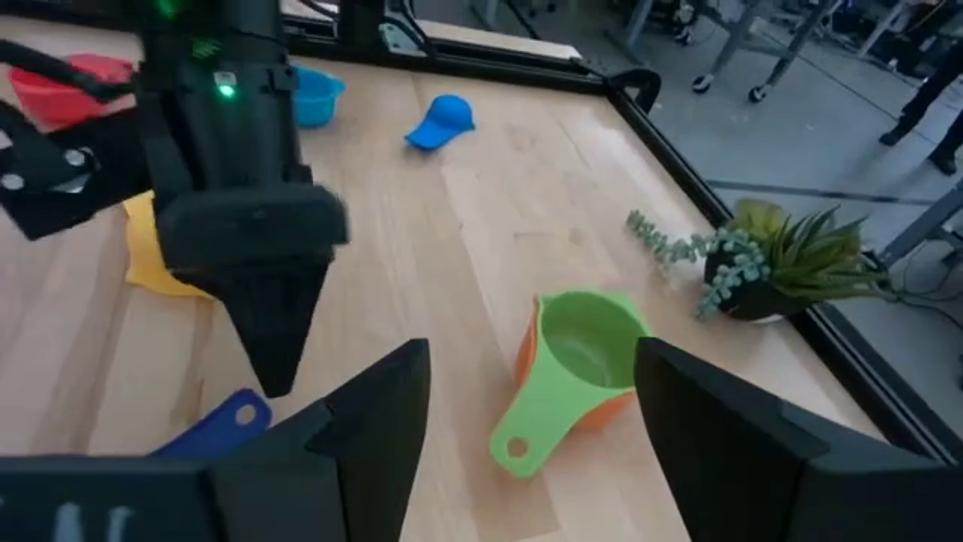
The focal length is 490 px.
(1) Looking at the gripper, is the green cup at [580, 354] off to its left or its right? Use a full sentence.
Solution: Relative to my fingers, the green cup at [580, 354] is on my right.
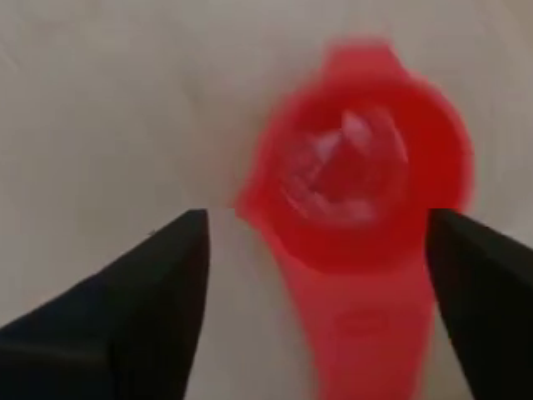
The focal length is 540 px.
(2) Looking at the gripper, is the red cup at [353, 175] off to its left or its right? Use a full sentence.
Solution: Relative to my fingers, the red cup at [353, 175] is on my right.
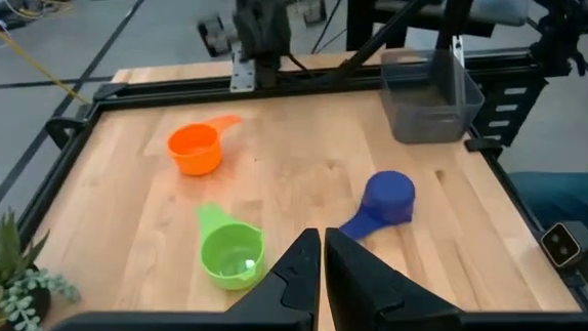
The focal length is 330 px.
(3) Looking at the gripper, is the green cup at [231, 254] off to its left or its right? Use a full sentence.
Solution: Relative to my fingers, the green cup at [231, 254] is on my left.
